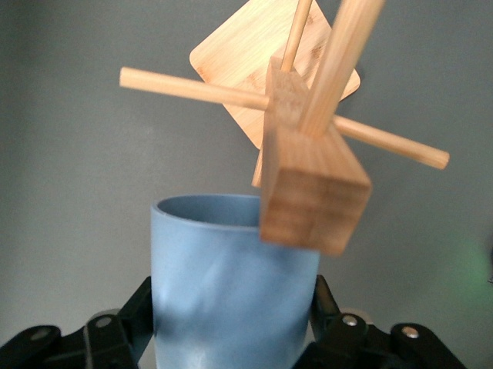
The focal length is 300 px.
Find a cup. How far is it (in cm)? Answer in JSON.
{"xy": [233, 292], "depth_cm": 10.6}
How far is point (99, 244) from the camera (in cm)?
53.4
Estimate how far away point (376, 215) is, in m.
0.473
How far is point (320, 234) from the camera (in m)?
0.084
